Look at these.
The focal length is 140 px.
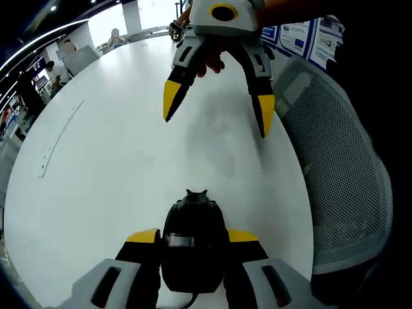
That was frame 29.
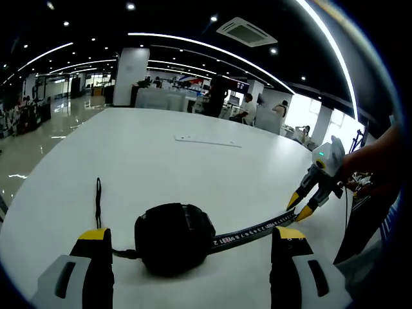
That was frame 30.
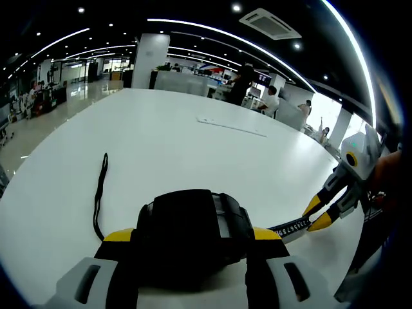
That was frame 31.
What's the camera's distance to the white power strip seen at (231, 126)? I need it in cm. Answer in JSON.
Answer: {"answer_cm": 43.6}
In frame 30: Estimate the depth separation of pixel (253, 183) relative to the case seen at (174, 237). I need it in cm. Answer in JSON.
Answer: {"answer_cm": 22.9}
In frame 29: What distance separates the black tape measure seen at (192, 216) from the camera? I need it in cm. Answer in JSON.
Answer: {"answer_cm": 9.2}
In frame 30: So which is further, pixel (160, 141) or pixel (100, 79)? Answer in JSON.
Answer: {"answer": "pixel (100, 79)"}
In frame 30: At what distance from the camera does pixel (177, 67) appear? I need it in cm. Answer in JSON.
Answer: {"answer_cm": 491.6}
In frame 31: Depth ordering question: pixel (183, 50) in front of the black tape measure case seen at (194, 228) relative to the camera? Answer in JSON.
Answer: {"answer": false}
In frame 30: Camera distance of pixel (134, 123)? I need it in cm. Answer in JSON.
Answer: {"answer_cm": 57.3}
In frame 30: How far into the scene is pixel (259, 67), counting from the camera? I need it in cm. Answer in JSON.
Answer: {"answer_cm": 369.1}
